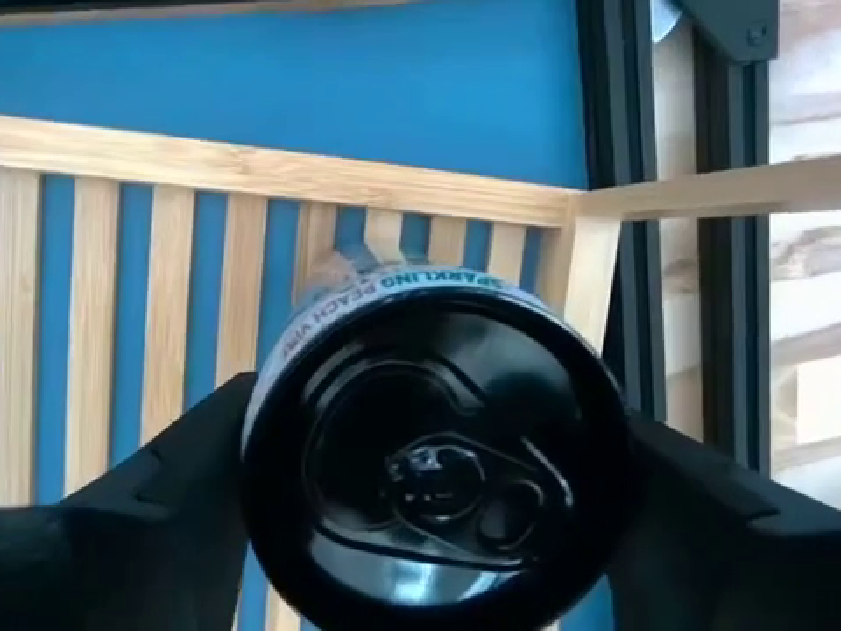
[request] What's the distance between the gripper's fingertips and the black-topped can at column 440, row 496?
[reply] 2.9 centimetres, roughly.
